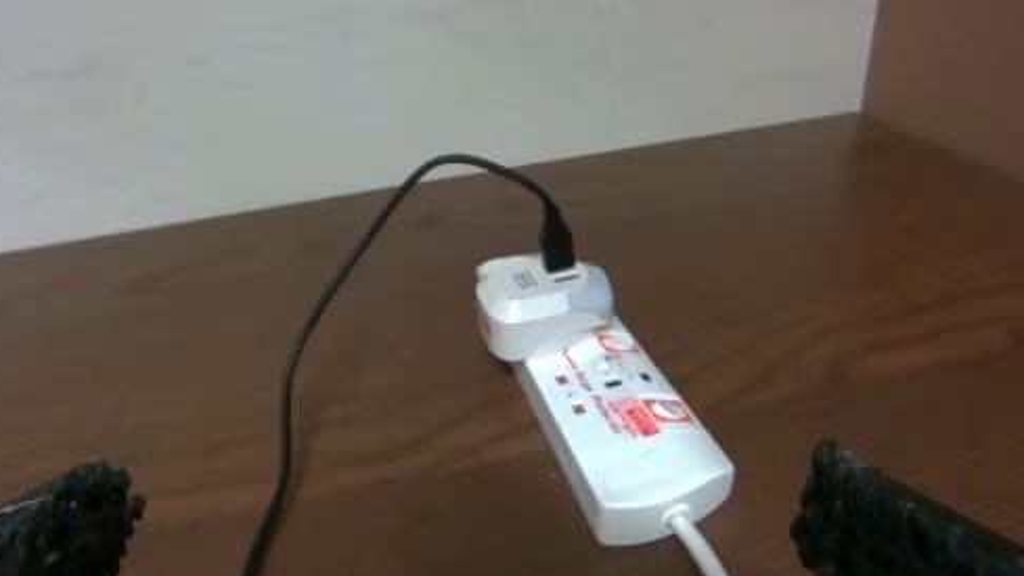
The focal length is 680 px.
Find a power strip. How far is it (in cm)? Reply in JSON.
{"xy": [648, 466], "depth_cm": 28.1}
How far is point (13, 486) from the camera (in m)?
0.338
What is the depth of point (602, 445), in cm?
29.5
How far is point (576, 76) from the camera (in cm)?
60.9
